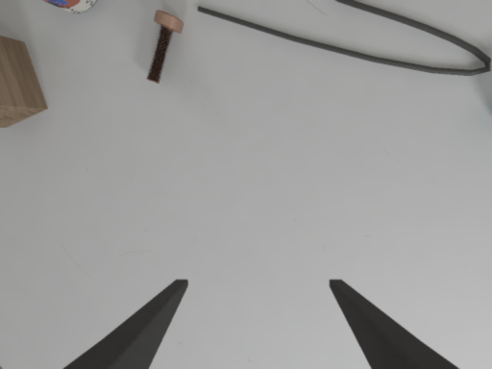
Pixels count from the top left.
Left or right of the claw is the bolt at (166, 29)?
left
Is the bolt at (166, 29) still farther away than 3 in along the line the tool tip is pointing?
no
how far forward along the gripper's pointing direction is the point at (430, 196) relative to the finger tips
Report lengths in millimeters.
49 mm
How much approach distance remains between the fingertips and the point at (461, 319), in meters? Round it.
0.06 m
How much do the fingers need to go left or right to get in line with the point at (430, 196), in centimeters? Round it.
right 11 cm
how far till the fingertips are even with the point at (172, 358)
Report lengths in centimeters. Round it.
13 cm
